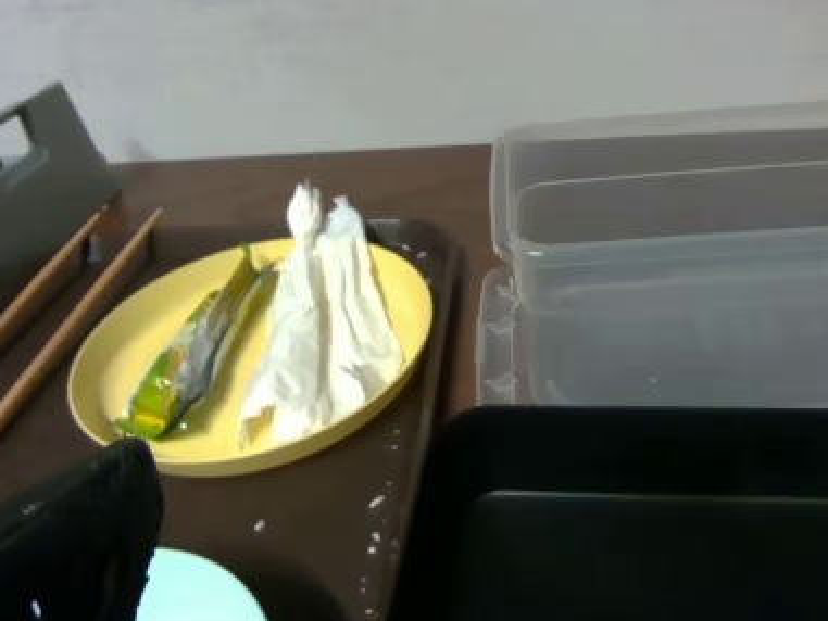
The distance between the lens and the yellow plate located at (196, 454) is 32 centimeters.
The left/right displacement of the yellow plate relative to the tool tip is 14 centimeters left.
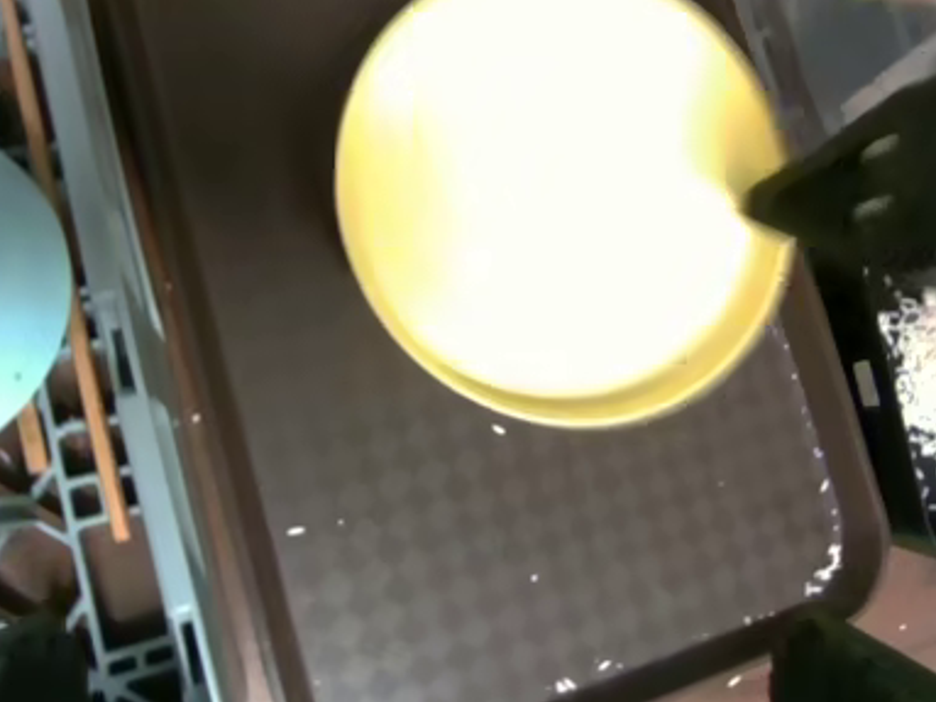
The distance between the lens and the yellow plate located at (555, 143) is 35 centimeters.
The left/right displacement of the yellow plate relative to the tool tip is 6 centimeters right.
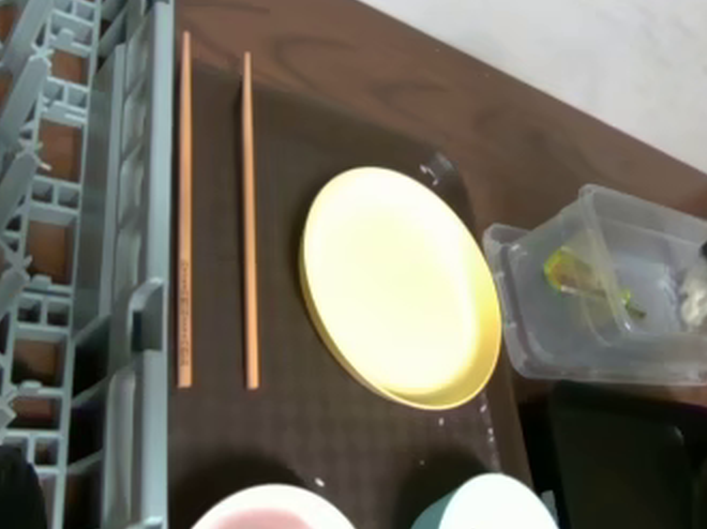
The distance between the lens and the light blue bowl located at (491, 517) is 46 centimeters.
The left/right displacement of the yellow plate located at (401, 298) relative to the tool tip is 3 centimeters right.
